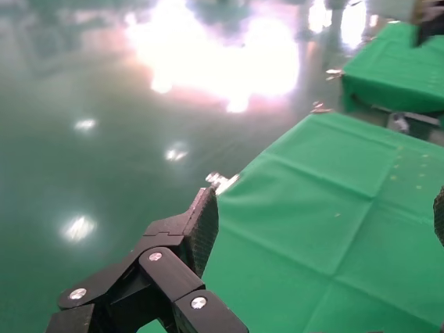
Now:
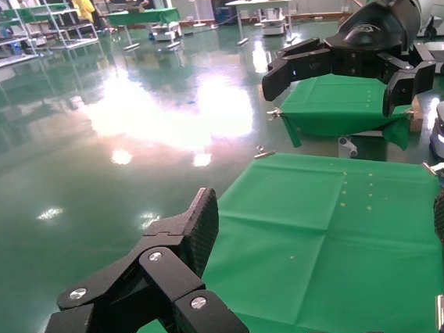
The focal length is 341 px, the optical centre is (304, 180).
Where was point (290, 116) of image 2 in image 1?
[351, 79]
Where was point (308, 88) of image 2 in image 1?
[372, 56]
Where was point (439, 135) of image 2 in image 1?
out of view
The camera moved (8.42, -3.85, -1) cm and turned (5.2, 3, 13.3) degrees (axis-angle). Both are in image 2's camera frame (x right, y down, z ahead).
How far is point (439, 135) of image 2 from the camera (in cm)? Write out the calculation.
In image 1: out of view, so can't triangulate
Estimated depth ≈ 213.6 cm
